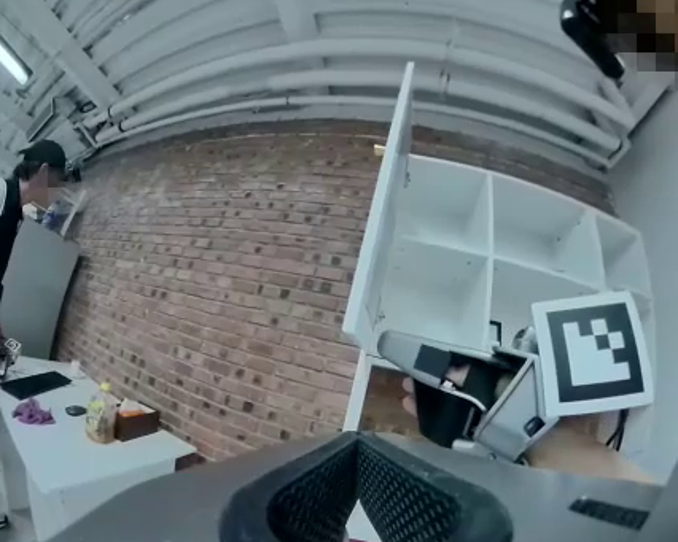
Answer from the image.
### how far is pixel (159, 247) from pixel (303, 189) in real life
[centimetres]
My estimate is 83.7 cm.

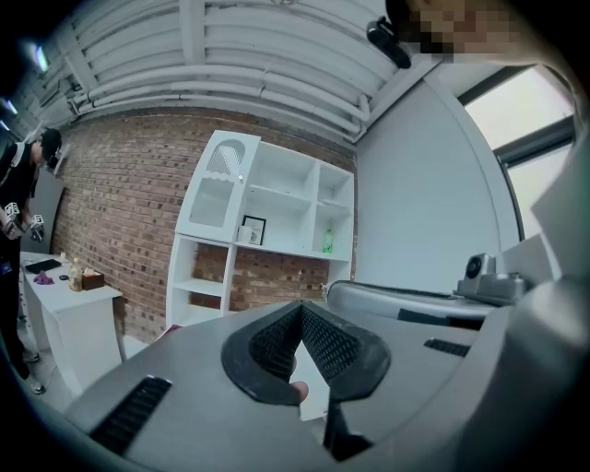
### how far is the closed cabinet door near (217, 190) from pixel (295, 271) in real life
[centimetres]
My estimate is 74.9 cm.

